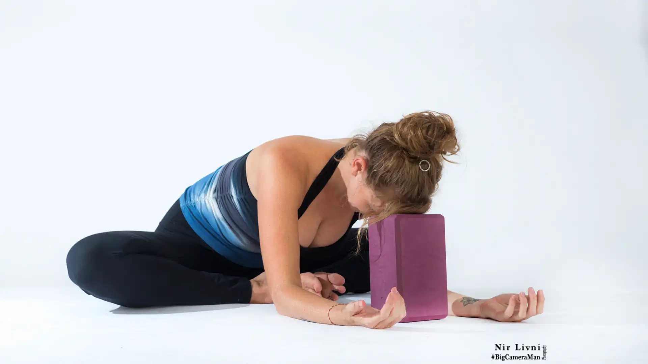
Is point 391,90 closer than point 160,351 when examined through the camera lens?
No

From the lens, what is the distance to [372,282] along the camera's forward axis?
168cm

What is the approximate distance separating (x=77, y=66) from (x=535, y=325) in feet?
10.5

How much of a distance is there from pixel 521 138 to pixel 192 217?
2450mm

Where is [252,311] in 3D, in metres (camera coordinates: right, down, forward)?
(-0.23, 0.43, 1.77)

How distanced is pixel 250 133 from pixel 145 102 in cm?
71

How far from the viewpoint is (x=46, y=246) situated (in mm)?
3273

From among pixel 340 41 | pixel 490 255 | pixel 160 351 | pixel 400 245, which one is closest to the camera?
pixel 160 351

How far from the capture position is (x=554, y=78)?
3.85 m

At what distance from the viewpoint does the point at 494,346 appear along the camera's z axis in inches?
48.4

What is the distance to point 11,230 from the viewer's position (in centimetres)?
329

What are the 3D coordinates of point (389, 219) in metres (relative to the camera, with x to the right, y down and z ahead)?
(0.18, 0.10, 1.51)

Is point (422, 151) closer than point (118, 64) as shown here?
Yes

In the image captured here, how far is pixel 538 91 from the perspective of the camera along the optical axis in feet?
12.4

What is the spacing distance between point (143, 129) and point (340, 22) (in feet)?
4.97

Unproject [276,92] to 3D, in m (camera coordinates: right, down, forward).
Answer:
(-0.31, -0.60, 3.60)

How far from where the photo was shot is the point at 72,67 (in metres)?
3.51

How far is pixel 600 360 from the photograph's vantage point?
43.6 inches

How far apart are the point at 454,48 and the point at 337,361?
121 inches

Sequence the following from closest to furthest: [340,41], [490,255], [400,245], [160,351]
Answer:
[160,351] < [400,245] < [490,255] < [340,41]

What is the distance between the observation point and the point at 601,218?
3.49 m

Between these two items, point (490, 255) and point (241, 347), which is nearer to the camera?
point (241, 347)

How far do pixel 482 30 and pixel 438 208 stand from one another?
1340mm
